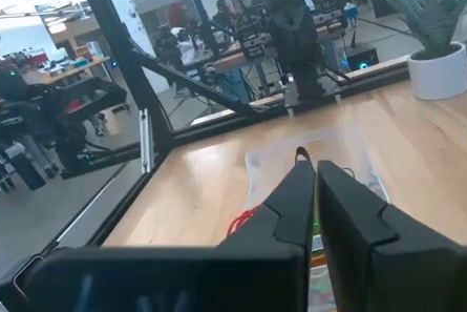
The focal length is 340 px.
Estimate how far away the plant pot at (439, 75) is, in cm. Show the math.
Real span: about 7.2 cm
Edge pixels: (436, 58), (446, 98)
Apparent span = sqrt((446 - 436)^2 + (98 - 58)^2) = 41 px
Distance from the camera = focal length * real span / apparent span = 340 * 7.2 / 41 = 59.7 cm
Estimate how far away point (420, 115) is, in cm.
56.9
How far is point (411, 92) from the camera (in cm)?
67.2
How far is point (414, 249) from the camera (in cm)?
5.7
